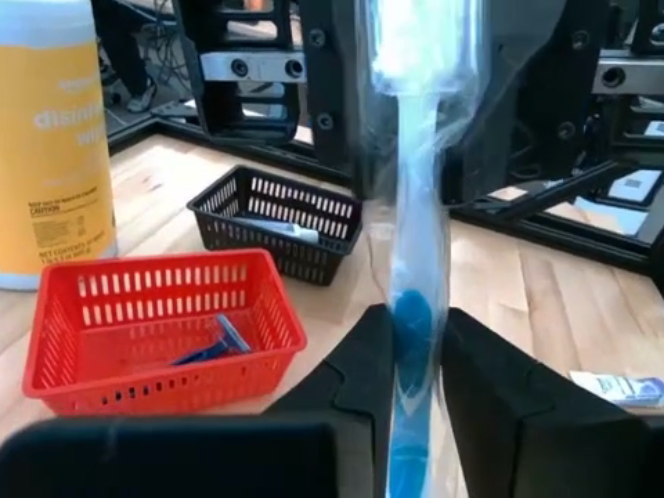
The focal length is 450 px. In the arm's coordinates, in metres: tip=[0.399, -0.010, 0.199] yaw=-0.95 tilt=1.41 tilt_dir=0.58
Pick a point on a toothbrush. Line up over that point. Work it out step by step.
Toothbrush: at (412, 208)
Spot straight below the gripper: (418, 331)
Gap right in the image ≈ -0.010 m
Gap up in the image ≈ 0.003 m
Image right, in the arm's axes = (cos(yaw), sin(yaw)) = (cos(-0.95), sin(-0.95)) = (0.582, -0.813)
Image up, in the arm's axes = (-sin(yaw), cos(yaw)) = (0.813, 0.582)
Move = gap right × image right + gap up × image up = -0.010 × (0.582, -0.813) + 0.003 × (0.813, 0.582) = (-0.003, 0.010) m
Goal = tip + move = (0.399, -0.010) + (-0.003, 0.010) = (0.396, 0.000) m
Length of the move = √((-0.003)² + 0.010²) = 0.010 m
Lined up to begin with (within 0.02 m)? 0.010 < 0.02, so yes
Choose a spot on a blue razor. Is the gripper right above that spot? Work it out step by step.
Blue razor: at (230, 336)
Spot straight below the gripper: (418, 331)
Gap right in the image ≈ -0.081 m
Gap up in the image ≈ 0.175 m
Image right, in the arm's axes = (cos(yaw), sin(yaw)) = (cos(-0.95), sin(-0.95)) = (0.582, -0.813)
Image up, in the arm's axes = (-sin(yaw), cos(yaw)) = (0.813, 0.582)
Move = gap right × image right + gap up × image up = -0.081 × (0.582, -0.813) + 0.175 × (0.813, 0.582) = (0.095, 0.168) m
Goal = tip + move = (0.399, -0.010) + (0.095, 0.168) = (0.494, 0.158) m
Length of the move = √(0.095² + 0.168²) = 0.193 m
Lined up (within 0.02 m)? 0.193 ≥ 0.02, so no
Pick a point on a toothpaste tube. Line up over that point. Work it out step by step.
Toothpaste tube: at (630, 390)
Spot straight below the gripper: (418, 331)
Gap right in the image ≈ 0.262 m
Gap up in the image ≈ 0.200 m (measured in the arm's xy plane; from this camera angle, the point appears below the landing spot)
Image right, in the arm's axes = (cos(yaw), sin(yaw)) = (cos(-0.95), sin(-0.95)) = (0.582, -0.813)
Image up, in the arm's axes = (-sin(yaw), cos(yaw)) = (0.813, 0.582)
Move = gap right × image right + gap up × image up = 0.262 × (0.582, -0.813) + 0.200 × (0.813, 0.582) = (0.315, -0.097) m
Goal = tip + move = (0.399, -0.010) + (0.315, -0.097) = (0.714, -0.107) m
Length of the move = √(0.315² + (-0.097)²) = 0.330 m
Lined up to begin with (within 0.02 m)? 0.330 ≥ 0.02, so no
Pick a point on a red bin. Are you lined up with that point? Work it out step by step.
Red bin: at (152, 332)
Spot straight below the gripper: (418, 331)
Gap right in the image ≈ -0.140 m
Gap up in the image ≈ 0.180 m
Image right, in the arm's axes = (cos(yaw), sin(yaw)) = (cos(-0.95), sin(-0.95)) = (0.582, -0.813)
Image up, in the arm's axes = (-sin(yaw), cos(yaw)) = (0.813, 0.582)
Move = gap right × image right + gap up × image up = -0.140 × (0.582, -0.813) + 0.180 × (0.813, 0.582) = (0.065, 0.219) m
Goal = tip + move = (0.399, -0.010) + (0.065, 0.219) = (0.464, 0.209) m
Length of the move = √(0.065² + 0.219²) = 0.228 m
Lined up (within 0.02 m)? 0.228 ≥ 0.02, so no
